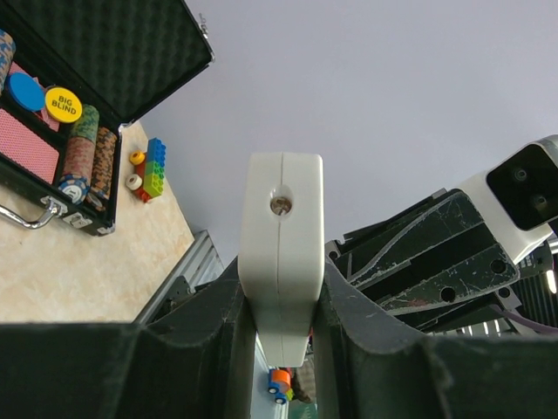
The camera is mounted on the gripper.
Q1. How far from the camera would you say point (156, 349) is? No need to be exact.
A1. 42 millimeters

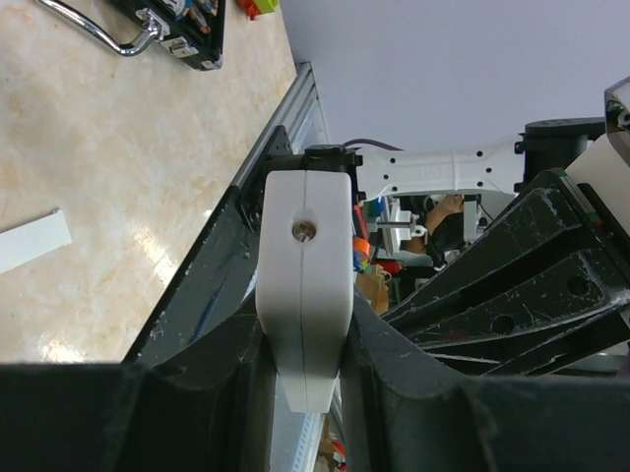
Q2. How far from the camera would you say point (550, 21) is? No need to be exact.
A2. 683 millimeters

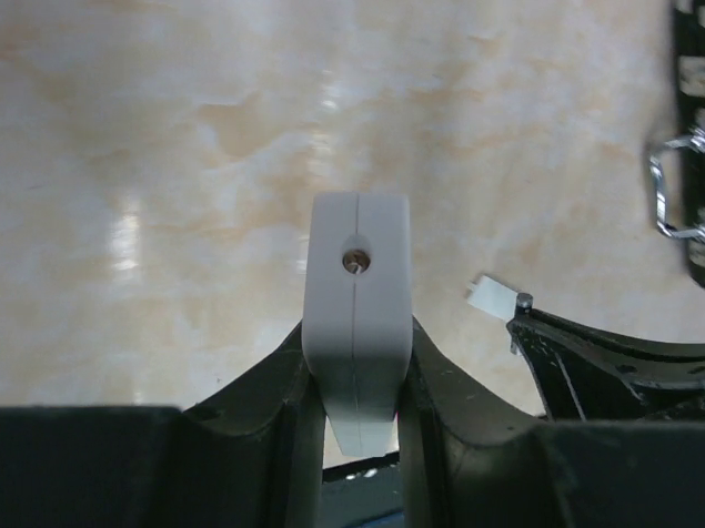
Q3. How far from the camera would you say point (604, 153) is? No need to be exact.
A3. 350 millimeters

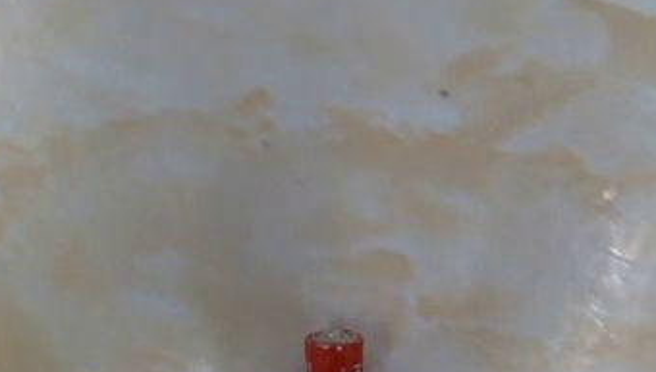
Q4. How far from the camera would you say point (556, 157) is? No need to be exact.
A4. 149 millimeters

